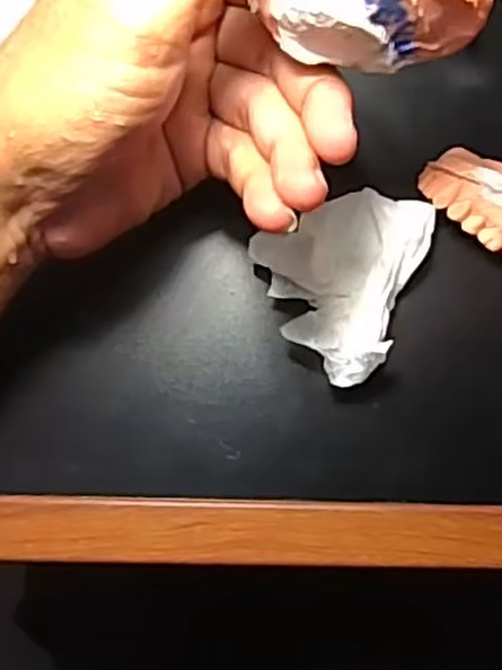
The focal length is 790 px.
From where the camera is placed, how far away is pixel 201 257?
320mm

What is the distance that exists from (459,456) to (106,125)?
193mm

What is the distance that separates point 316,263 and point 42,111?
124 millimetres

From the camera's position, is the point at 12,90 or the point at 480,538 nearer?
the point at 12,90

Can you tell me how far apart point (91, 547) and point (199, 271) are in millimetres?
114

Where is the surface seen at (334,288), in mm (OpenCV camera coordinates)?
(32, -18, 300)

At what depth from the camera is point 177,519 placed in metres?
0.31

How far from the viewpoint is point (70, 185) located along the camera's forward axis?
21.8 cm

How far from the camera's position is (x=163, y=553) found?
1.001 ft

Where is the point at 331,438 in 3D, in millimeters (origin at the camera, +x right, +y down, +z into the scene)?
(32, 41, 314)

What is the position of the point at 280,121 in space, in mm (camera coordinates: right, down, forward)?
(9, -64, 234)

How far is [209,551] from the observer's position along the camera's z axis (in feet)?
1.00

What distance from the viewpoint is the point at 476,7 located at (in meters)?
0.21

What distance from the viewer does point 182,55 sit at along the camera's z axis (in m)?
0.20

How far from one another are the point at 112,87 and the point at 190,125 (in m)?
0.06

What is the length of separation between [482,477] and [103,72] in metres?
0.21

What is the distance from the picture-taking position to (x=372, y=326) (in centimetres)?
29.5

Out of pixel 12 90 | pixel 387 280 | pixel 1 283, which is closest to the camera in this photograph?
pixel 12 90

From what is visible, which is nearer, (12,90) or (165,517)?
(12,90)

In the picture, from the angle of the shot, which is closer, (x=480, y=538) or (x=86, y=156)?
(x=86, y=156)

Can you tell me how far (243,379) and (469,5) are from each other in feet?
0.54

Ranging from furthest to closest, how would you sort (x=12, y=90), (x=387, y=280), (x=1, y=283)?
(x=387, y=280) → (x=1, y=283) → (x=12, y=90)

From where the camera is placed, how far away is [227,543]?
0.30 m
